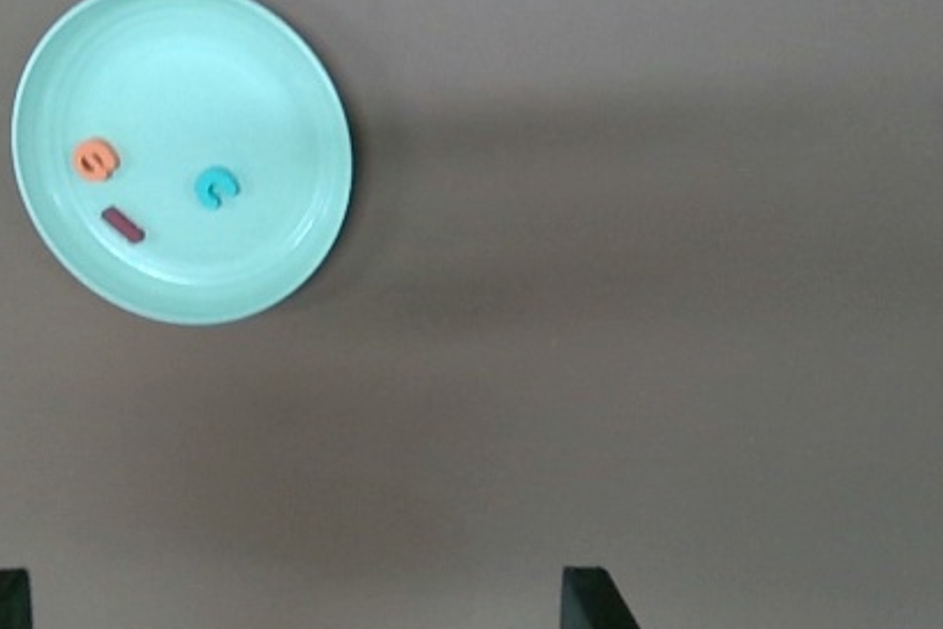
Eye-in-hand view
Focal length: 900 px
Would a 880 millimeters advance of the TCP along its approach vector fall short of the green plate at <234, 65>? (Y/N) N
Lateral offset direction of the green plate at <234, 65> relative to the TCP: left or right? Left!
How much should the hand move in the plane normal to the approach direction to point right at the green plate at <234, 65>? Left: 58 millimeters; up: 134 millimeters
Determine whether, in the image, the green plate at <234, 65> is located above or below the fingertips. Above
